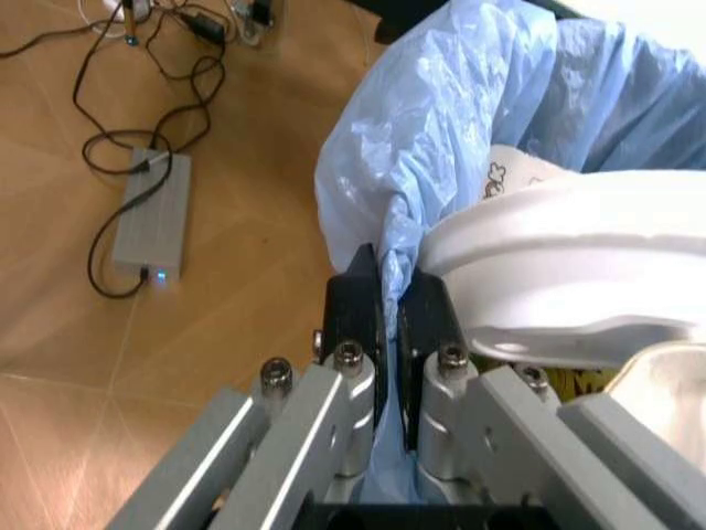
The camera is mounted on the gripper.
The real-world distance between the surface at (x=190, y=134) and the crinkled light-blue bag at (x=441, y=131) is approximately 108.5 centimetres.
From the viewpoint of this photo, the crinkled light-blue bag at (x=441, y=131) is 9.8 centimetres away.
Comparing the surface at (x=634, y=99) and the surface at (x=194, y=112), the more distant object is the surface at (x=194, y=112).
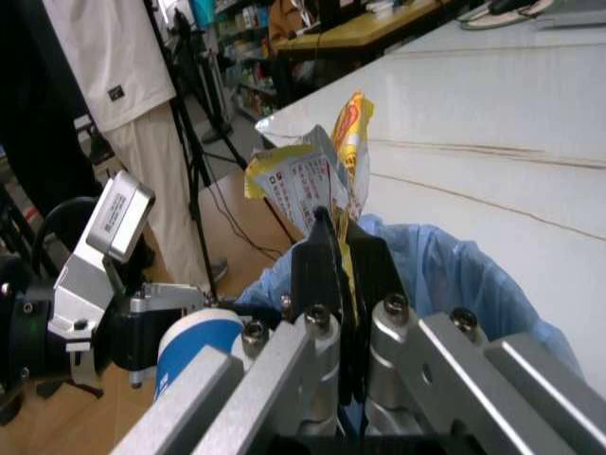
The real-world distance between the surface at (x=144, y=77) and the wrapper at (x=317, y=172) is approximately 113.3 centimetres.
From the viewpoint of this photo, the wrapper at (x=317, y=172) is 13.7 centimetres away.
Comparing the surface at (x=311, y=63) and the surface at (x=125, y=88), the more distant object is the surface at (x=311, y=63).
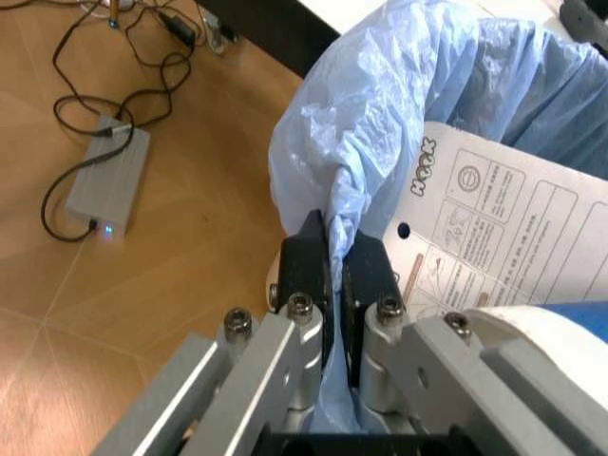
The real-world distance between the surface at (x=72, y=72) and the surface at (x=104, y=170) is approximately 31.2 centimetres.
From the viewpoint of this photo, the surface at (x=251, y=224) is 105.0 centimetres away.
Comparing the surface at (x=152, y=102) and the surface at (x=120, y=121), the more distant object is the surface at (x=152, y=102).
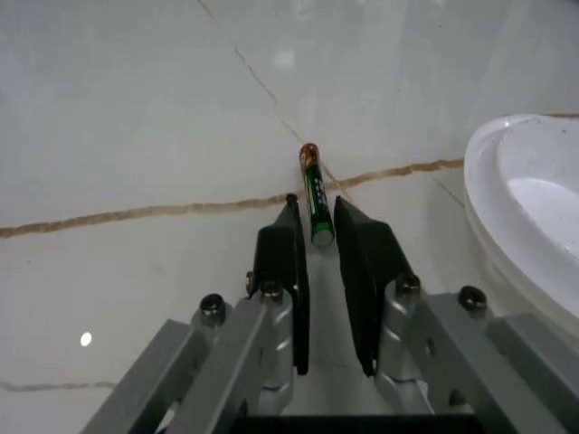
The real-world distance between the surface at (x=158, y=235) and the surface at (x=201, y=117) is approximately 6.3 centimetres.
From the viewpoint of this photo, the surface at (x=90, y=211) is 13.0 centimetres away.
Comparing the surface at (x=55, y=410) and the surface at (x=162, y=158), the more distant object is the surface at (x=162, y=158).
